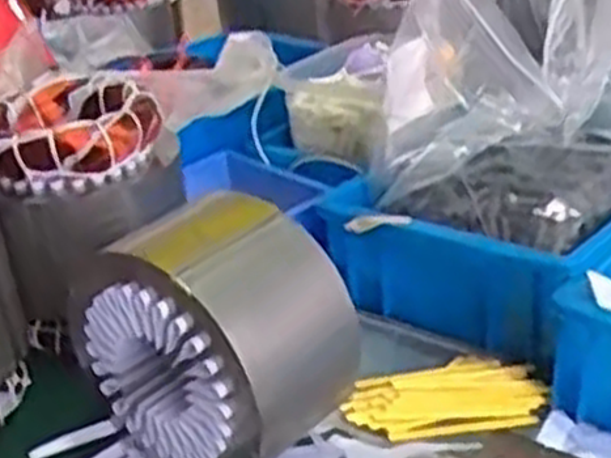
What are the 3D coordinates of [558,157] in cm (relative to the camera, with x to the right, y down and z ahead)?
(16.8, -4.6, 70.1)

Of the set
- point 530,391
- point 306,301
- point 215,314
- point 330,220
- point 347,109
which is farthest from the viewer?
point 347,109

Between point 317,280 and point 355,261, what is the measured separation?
6.09 inches

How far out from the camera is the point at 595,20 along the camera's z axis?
678 mm

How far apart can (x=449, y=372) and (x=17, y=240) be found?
0.30 m

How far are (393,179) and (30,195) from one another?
10.08 inches

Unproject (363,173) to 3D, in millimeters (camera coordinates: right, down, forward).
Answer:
(42, -40, 757)

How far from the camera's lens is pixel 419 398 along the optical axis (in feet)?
2.12

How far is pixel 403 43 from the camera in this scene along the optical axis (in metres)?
0.77

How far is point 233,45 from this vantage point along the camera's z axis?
2.918 feet

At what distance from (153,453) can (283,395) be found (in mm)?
103

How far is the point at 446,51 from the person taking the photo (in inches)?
31.54

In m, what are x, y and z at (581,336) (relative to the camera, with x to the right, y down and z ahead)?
(0.159, 0.063, 0.595)

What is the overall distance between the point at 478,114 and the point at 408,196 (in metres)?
0.07

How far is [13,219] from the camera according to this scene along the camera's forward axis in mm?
656

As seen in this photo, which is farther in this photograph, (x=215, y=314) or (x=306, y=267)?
(x=306, y=267)

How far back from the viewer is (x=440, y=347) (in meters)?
0.73

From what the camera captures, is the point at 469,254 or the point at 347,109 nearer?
the point at 469,254

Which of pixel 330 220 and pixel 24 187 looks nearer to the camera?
pixel 24 187

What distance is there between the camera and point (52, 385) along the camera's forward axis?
2.231 feet

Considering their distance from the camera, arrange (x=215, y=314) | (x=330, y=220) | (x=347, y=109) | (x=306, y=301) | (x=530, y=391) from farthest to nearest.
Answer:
(x=347, y=109)
(x=330, y=220)
(x=530, y=391)
(x=306, y=301)
(x=215, y=314)

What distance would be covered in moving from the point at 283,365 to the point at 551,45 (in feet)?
0.85

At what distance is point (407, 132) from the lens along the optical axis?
0.81 m
